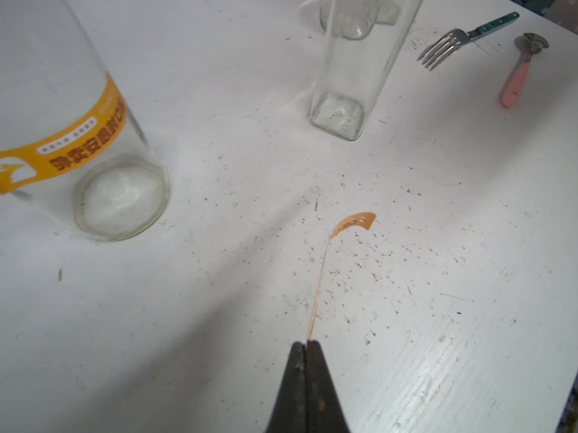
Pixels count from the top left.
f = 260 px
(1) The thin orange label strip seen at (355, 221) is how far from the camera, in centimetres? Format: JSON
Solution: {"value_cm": 21.4}
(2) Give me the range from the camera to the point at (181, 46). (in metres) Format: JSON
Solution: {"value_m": 0.304}
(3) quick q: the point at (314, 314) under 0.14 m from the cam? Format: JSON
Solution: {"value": false}
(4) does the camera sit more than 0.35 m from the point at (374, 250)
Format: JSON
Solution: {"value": false}
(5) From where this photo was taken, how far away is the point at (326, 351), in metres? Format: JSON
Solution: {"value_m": 0.173}
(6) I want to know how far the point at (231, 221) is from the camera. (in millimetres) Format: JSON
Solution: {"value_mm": 210}
